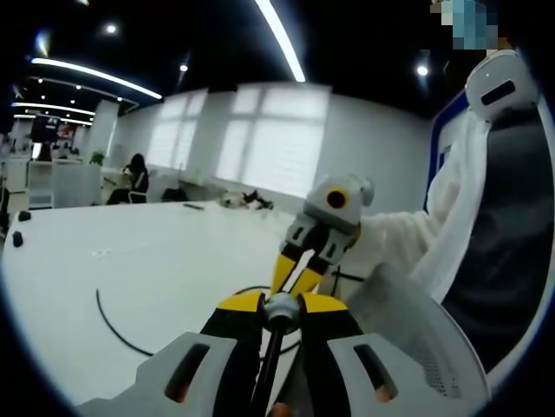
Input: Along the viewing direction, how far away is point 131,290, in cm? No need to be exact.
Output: 30 centimetres
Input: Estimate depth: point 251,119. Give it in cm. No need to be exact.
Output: 266 centimetres
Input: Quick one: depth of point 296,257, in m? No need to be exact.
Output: 0.20 metres
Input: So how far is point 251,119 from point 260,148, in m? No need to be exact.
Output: 0.55 metres
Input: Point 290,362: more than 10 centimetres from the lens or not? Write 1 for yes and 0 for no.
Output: 1
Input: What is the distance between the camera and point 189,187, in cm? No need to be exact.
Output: 243 centimetres
